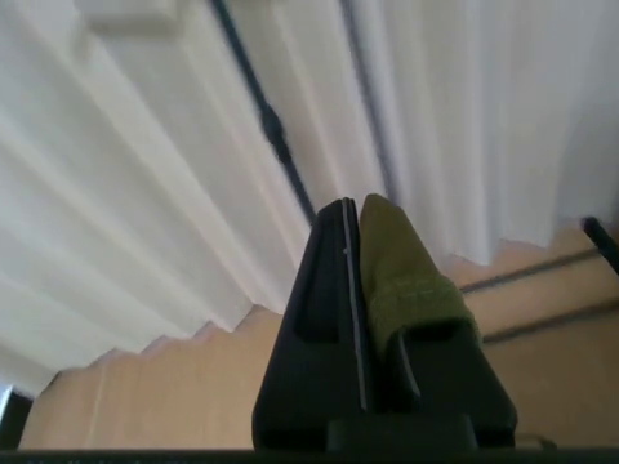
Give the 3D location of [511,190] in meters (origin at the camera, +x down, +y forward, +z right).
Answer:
(-0.116, 1.122, 0.553)

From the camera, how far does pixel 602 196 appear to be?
1.175 metres

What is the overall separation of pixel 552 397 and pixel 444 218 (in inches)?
21.11

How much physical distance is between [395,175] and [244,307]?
0.695 metres

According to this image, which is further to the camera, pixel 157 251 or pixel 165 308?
pixel 165 308

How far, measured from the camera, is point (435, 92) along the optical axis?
0.872 meters

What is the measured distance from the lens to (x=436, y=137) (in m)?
0.962

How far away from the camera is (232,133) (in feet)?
2.889

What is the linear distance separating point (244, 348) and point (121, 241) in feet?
1.904

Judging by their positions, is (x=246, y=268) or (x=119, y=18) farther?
(x=246, y=268)

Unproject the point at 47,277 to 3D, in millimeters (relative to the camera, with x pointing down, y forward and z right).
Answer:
(123, 1158, -705)

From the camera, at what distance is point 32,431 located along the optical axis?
1.511 m

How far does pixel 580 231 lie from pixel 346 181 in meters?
0.794

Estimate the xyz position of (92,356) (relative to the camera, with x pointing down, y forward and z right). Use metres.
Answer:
(0.449, 1.545, -0.781)

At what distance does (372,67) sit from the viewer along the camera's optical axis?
759 millimetres

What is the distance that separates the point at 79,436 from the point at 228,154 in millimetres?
1161

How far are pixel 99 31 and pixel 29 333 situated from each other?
3.686ft

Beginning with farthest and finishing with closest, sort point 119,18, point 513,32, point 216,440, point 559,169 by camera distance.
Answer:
point 216,440 → point 559,169 → point 513,32 → point 119,18

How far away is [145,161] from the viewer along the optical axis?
0.911 meters

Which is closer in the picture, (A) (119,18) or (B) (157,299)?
(A) (119,18)

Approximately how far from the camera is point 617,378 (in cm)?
100.8

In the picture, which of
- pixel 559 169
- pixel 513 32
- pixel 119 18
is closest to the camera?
pixel 119 18

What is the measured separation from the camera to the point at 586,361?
1054mm
